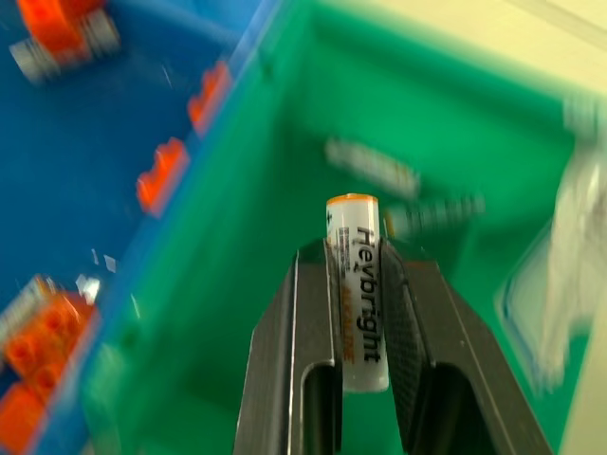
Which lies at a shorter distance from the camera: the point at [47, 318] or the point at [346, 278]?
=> The point at [346, 278].
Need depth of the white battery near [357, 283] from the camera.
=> Approximately 8.8 cm.
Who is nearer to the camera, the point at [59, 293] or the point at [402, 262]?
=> The point at [402, 262].
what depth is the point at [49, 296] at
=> Approximately 16.2 cm.
